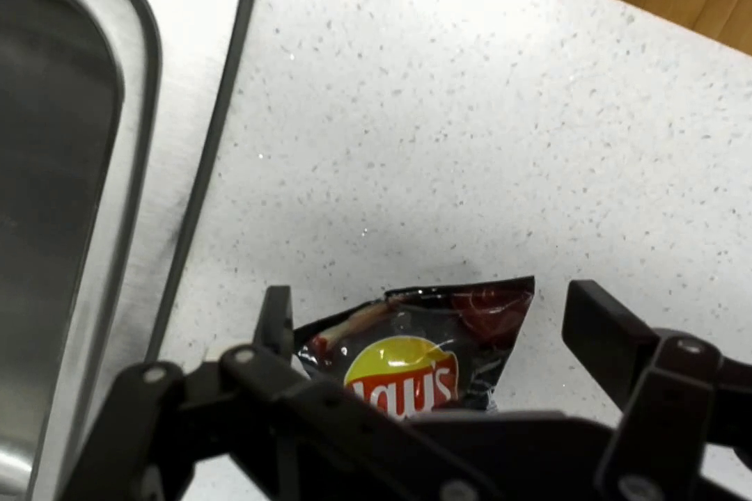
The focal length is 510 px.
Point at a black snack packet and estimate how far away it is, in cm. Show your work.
Pixel: (413, 348)
Edge pixels: (303, 363), (514, 342)
Size in pixels = sqrt((514 - 303)^2 + (363 - 342)^2) = 212 px
True size: about 10.1 cm
Distance from the camera = focal length * true size / size in pixels = 510 * 10.1 / 212 = 24.3 cm
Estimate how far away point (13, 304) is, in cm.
41.5
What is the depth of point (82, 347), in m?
0.286
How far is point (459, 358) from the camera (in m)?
0.227
